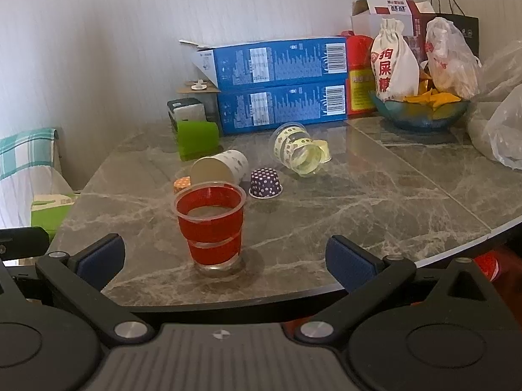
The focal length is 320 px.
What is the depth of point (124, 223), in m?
0.440
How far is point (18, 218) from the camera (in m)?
0.908
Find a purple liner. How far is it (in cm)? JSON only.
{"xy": [265, 182], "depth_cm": 45.1}
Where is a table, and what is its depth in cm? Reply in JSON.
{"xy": [378, 202], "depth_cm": 39.1}
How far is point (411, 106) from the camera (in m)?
0.538
